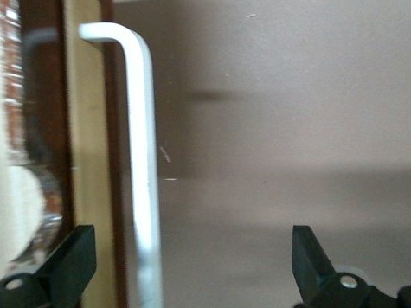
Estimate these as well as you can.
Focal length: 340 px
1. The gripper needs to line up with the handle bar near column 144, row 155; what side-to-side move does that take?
Around 2.3 centimetres to the left.
